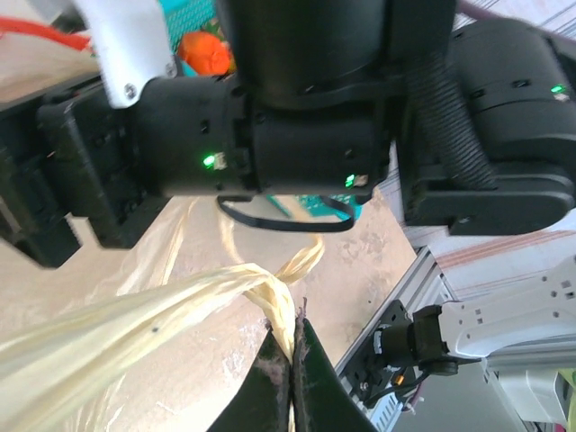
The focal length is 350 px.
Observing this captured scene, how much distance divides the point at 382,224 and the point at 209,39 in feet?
1.511

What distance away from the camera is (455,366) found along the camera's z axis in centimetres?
45.8

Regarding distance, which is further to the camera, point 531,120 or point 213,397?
point 213,397

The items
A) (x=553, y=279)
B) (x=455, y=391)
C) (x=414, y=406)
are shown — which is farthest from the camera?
(x=455, y=391)

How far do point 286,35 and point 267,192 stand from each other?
0.232 feet

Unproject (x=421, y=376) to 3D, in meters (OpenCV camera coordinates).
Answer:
(0.201, 0.239, 0.510)

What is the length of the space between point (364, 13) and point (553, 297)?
1.280 ft

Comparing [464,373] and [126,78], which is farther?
[464,373]

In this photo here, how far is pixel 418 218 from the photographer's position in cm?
13.7

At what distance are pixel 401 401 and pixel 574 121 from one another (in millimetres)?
554

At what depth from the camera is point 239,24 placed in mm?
103

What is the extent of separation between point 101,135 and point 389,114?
0.364ft

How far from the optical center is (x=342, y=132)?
13.2cm

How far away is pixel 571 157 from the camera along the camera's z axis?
11.8 centimetres

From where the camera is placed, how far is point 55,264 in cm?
14.5

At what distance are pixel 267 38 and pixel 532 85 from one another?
9.7 cm

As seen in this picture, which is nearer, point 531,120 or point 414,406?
point 531,120

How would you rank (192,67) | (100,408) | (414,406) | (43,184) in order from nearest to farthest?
(43,184), (100,408), (192,67), (414,406)

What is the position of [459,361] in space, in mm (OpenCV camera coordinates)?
(231, 194, 458)

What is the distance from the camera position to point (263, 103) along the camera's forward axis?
5.37 inches

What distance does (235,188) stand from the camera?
0.155m

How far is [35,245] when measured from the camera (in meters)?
0.136

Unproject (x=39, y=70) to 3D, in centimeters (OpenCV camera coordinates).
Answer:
(-26.7, -15.6, 37.8)
